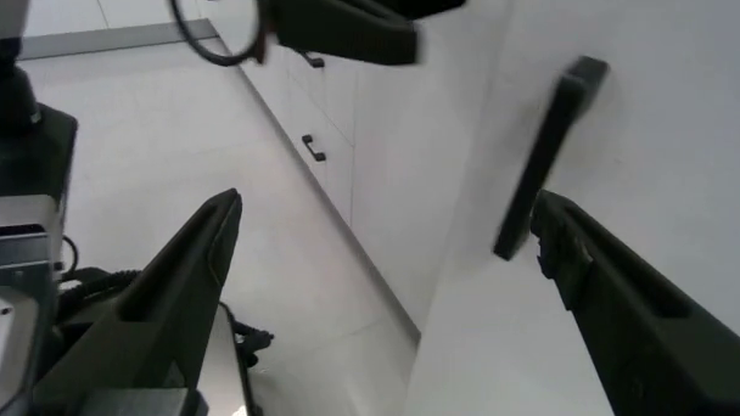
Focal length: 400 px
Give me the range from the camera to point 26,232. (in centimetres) 39 cm
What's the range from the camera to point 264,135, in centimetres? 129 cm
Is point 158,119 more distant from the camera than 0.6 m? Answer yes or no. yes
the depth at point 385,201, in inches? 27 in
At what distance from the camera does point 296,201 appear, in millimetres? 1063 mm
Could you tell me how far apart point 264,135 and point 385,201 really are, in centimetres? 74 cm
